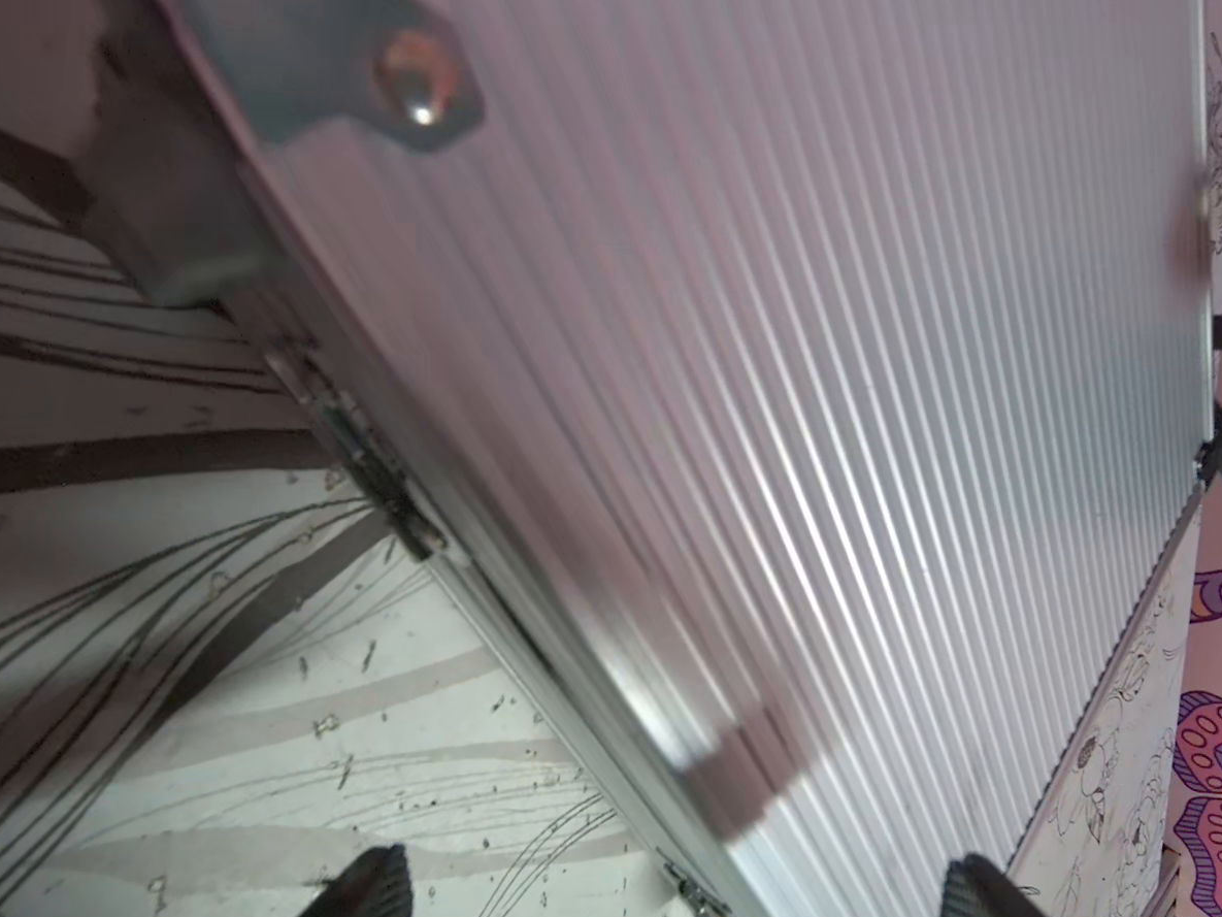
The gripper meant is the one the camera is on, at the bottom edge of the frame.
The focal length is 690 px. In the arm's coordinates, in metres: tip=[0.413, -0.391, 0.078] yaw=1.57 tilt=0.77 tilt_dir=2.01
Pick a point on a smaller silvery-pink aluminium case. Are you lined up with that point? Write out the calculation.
Smaller silvery-pink aluminium case: pixel (792, 374)
Going straight down, the gripper lands at: (486, 729)
Error right in the picture ≈ 0.018 m
Error up in the picture ≈ 0.065 m
Picture right, in the arm's axes = (cos(yaw), sin(yaw)) = (cos(1.57), sin(1.57)) = (0.001, 1.000)
Picture up, in the arm's axes = (-sin(yaw), cos(yaw)) = (-1.000, 0.001)
Move = error right × picture right + error up × picture up = 0.018 × (0.001, 1.000) + 0.065 × (-1.000, 0.001) = (-0.065, 0.018) m
Target = tip + move = (0.413, -0.391) + (-0.065, 0.018) = (0.348, -0.373) m
Length of the move = √((-0.065)² + 0.018²) = 0.067 m
Lined up (within 0.02 m)? 0.067 ≥ 0.02, so no
